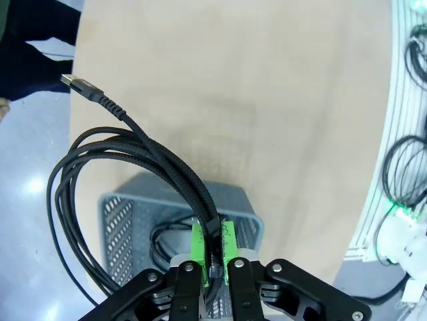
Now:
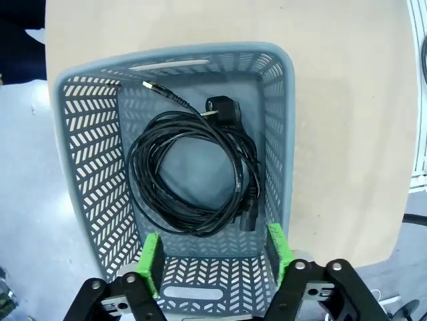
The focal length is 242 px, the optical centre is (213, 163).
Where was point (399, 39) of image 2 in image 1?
[360, 171]
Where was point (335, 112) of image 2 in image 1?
[291, 221]
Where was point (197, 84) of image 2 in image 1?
hidden
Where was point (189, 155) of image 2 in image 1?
[182, 233]
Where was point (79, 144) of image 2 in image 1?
[111, 231]
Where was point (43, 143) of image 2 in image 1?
[29, 138]
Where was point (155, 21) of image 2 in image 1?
[174, 132]
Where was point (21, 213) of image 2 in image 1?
out of view
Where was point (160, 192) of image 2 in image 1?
[157, 253]
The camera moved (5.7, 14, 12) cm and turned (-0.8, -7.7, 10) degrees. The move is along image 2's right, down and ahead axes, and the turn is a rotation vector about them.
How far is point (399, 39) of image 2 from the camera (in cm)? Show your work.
Same point in image 1: (360, 171)
Lens distortion: too large to triangulate
Depth by eye ≈ 24.8 cm
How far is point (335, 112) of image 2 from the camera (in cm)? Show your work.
Same point in image 1: (291, 221)
Lens distortion: too large to triangulate
Depth by eye ≈ 29.5 cm
